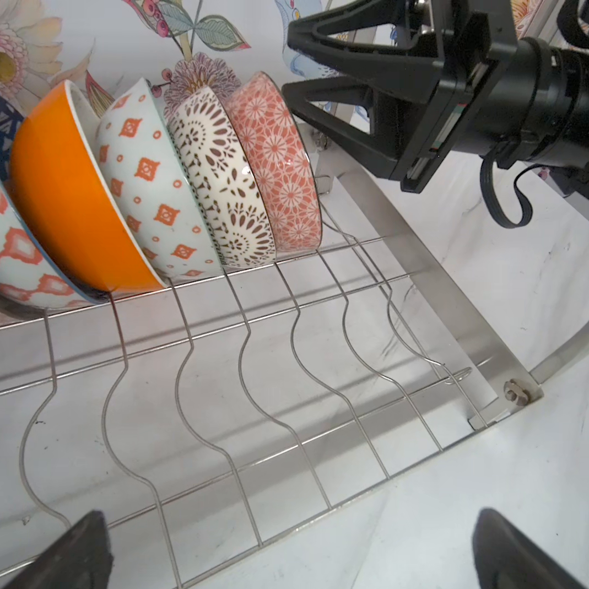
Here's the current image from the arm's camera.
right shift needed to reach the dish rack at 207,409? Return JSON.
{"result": false}
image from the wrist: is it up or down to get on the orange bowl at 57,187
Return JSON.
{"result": "up"}
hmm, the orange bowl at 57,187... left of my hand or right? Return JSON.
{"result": "left"}
